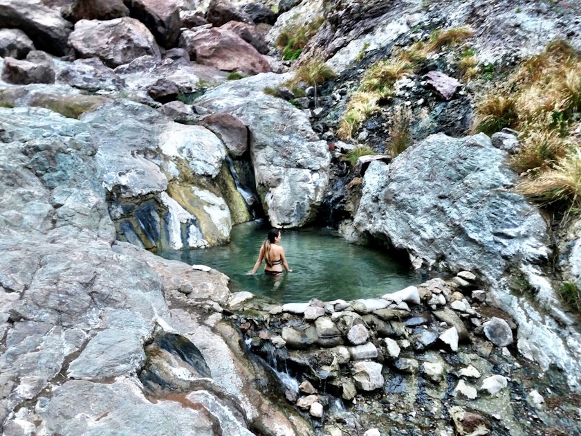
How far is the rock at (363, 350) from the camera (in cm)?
356.2
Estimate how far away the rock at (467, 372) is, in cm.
348.2
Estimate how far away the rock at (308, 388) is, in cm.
326.6
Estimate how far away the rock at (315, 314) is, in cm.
397.5
